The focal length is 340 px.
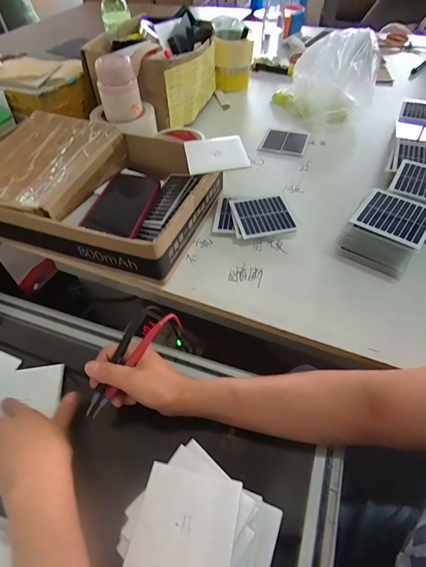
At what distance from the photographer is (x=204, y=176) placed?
479 millimetres

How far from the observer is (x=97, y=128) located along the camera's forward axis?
22.02 inches

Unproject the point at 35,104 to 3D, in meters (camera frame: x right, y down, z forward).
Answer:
(-0.321, -0.324, 0.614)

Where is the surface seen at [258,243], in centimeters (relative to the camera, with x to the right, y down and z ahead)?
(6.7, -6.0, 50.4)

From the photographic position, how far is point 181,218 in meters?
0.442

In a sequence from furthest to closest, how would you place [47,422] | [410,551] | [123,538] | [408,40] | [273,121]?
[408,40], [273,121], [47,422], [123,538], [410,551]

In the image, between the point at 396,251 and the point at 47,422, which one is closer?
the point at 47,422

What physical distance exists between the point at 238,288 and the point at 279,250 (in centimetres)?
9.4

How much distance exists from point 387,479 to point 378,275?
29.3 centimetres

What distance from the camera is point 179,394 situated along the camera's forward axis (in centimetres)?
36.3

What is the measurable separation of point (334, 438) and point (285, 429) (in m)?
0.049

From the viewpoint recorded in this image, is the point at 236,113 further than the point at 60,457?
Yes

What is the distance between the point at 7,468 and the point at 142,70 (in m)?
0.622

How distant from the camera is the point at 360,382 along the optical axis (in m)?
0.345

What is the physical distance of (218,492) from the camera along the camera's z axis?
32.2 centimetres

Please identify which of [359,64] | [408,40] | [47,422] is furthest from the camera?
[408,40]

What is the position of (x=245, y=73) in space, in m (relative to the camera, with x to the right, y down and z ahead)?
(0.081, -0.526, 0.851)

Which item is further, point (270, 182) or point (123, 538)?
point (270, 182)

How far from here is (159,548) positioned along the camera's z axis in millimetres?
296

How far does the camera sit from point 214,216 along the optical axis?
1.761 feet

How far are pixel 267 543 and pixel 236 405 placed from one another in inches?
4.90

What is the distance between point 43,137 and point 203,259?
0.336 meters

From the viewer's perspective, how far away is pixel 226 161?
0.499m
